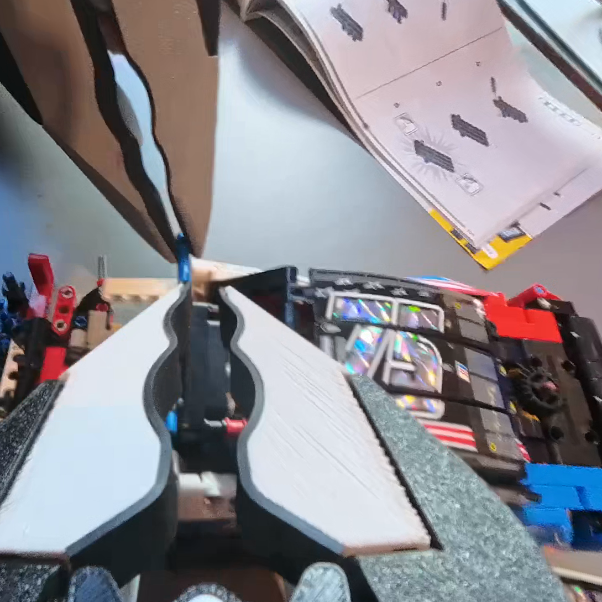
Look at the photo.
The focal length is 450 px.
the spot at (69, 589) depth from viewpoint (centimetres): 5.3
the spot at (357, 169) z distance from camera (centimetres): 32.5
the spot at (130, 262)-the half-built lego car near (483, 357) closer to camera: half-built lego car near (483, 357)
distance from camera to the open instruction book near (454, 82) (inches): 15.7
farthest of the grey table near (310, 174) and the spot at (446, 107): spot at (446, 107)
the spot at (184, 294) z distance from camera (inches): 4.9
